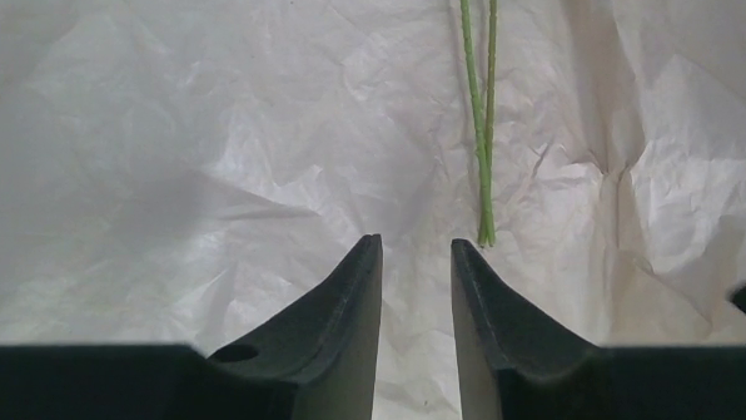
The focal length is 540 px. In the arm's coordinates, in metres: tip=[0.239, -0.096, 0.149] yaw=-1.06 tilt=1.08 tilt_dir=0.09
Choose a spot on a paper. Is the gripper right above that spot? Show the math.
Paper: pixel (179, 79)
Going straight down, the gripper lands at: (247, 233)
Gap right in the picture ≈ -0.034 m
Gap up in the picture ≈ 0.071 m
Picture right, in the arm's axes = (cos(yaw), sin(yaw)) = (cos(-1.06), sin(-1.06)) = (0.489, -0.872)
Picture up, in the arm's axes = (-sin(yaw), cos(yaw)) = (0.872, 0.489)
Move = gap right * picture right + gap up * picture up = -0.034 * (0.489, -0.872) + 0.071 * (0.872, 0.489) = (0.045, 0.064) m
Target = tip + move = (0.239, -0.096) + (0.045, 0.064) = (0.284, -0.032) m
Distance to move = sqrt(0.045^2 + 0.064^2) = 0.078 m
Lined up (within 0.02 m)? 0.078 >= 0.02, so no
